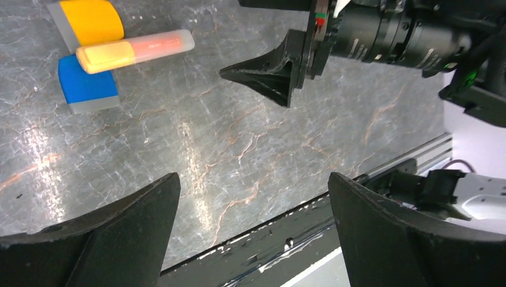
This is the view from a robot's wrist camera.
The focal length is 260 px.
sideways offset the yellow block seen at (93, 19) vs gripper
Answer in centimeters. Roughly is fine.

Left: 15 centimeters.

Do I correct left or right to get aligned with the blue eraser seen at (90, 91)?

Left.

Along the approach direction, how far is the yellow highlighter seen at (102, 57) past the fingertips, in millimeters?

125 millimeters.

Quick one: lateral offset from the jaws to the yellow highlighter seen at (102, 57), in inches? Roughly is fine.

Left: 5 inches.

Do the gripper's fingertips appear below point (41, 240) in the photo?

No.

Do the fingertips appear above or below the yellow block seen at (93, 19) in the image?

Below.

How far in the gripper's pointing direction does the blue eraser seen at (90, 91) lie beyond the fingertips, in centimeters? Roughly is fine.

11 centimeters.

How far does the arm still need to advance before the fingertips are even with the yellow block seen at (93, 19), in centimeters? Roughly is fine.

16 centimeters.

